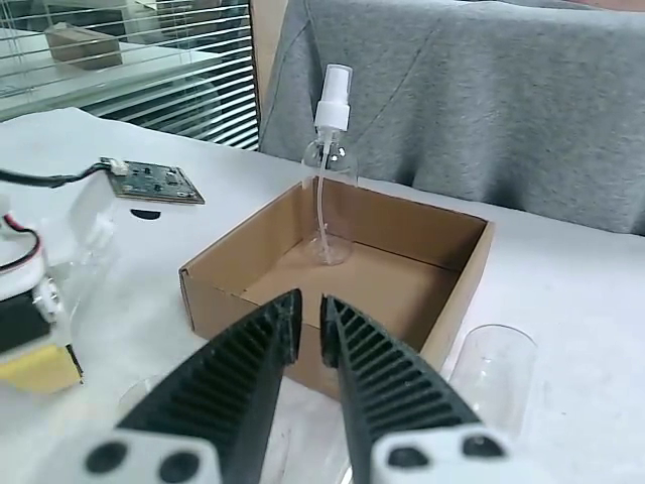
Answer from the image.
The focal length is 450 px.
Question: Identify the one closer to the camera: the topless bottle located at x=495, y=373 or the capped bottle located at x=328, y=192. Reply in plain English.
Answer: The topless bottle is closest.

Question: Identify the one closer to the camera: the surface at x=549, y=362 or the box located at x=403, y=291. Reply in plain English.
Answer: The surface at x=549, y=362 is closest.

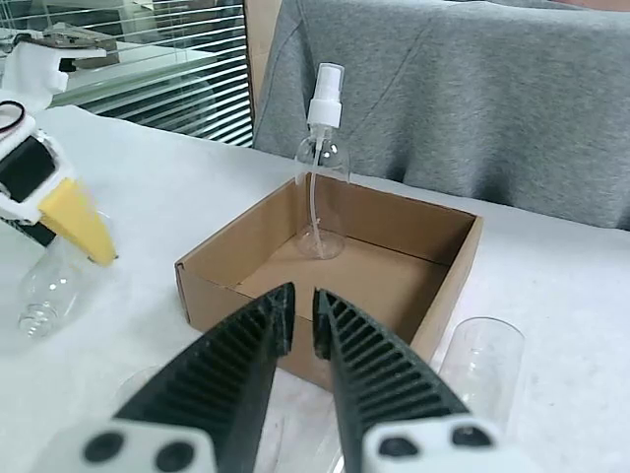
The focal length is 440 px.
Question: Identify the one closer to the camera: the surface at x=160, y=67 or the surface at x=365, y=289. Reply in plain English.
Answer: The surface at x=365, y=289 is closest.

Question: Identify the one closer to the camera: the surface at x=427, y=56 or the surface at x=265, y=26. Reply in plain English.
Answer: The surface at x=427, y=56 is closest.

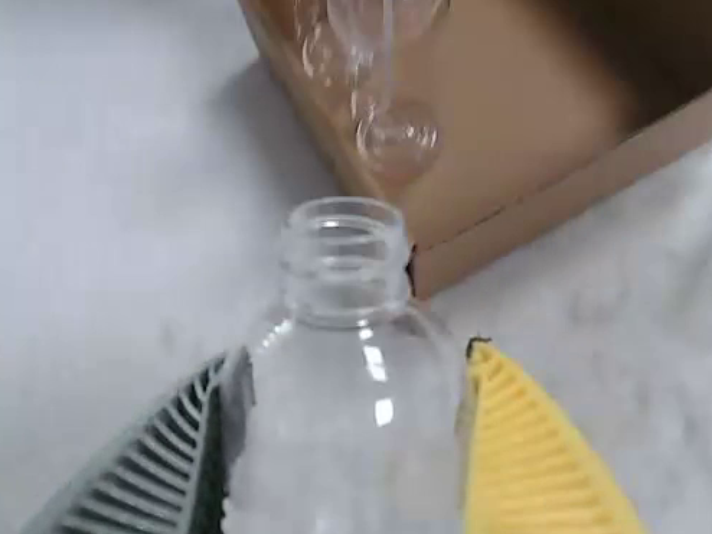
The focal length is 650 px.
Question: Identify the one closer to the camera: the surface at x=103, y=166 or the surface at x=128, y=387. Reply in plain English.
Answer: The surface at x=128, y=387 is closest.

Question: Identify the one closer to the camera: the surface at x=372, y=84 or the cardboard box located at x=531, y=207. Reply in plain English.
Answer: The cardboard box located at x=531, y=207 is closest.

